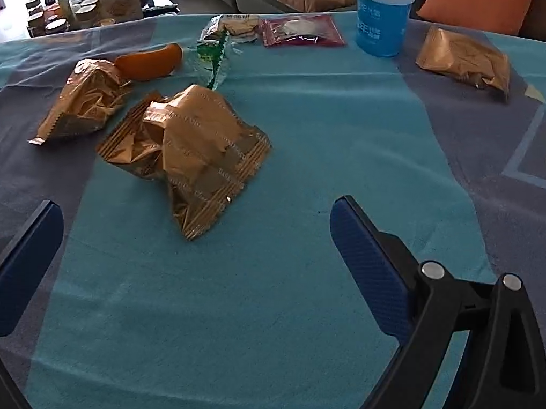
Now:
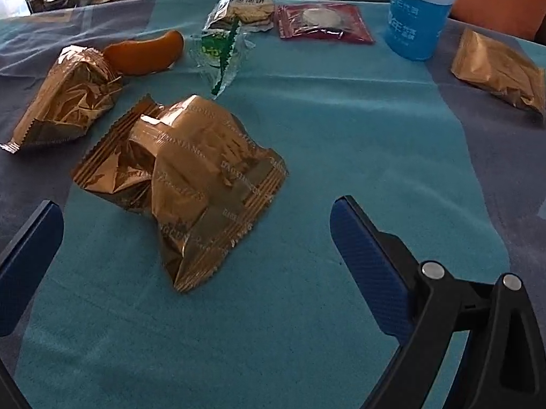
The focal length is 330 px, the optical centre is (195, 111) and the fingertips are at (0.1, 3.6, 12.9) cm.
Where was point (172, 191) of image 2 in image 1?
[178, 153]
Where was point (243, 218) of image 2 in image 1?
[236, 179]
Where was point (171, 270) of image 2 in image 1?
[180, 218]
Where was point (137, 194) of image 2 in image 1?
[150, 163]
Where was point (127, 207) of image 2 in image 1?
[142, 175]
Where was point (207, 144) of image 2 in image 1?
[205, 120]
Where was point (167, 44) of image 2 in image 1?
[168, 55]
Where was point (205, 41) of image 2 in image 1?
[200, 49]
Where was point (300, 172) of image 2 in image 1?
[282, 145]
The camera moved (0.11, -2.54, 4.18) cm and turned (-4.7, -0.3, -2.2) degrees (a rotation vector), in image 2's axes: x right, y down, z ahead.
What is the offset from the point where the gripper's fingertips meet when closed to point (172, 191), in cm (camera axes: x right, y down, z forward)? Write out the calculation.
In image 1: (178, 153)
Lens distortion: small
Corrected for the turn = (178, 153) rotated by (4.7, 0.3, 2.2) degrees = (179, 125)
Disparity in y = 125 - 191 = -66 px
Pixels from centre = 125 - 111 = 14 px
Depth = (focal length · move down - pixels from centre · move ahead) / disparity = (330 · (-2.54) - 14 · 4.18) / (-66) = (-838.2 - 58.52) / (-66) = -896.72 / (-66) = 13.6 cm
Right of the camera = (x - centre x) · depth / focal length = (172 - 195) · 13.6 / 330 = -0.9 cm
Down from the camera = (y - centre y) · depth / focal length = (191 - 111) · 13.6 / 330 = 3.3 cm
Offset = (right, down, depth) - fingertips = (-0.9, 3.3, 13.6) - (0.1, 3.6, 12.9) = (-1.0, -0.3, 0.7) cm
Would closing now pinch that exact spot? maybe
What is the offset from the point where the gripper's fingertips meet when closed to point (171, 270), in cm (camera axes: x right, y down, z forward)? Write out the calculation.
In image 1: (180, 218)
Lens distortion: too large to triangulate
Estimated depth ≈ 12.9 cm
Right of the camera ≈ -1.0 cm
Down from the camera ≈ 6.8 cm
Offset = (right, down, depth) - fingertips = (-1.0, 6.8, 12.9) - (0.1, 3.6, 12.9) = (-1.1, 3.2, 0.0) cm
Would closing now pinch that exact spot? no
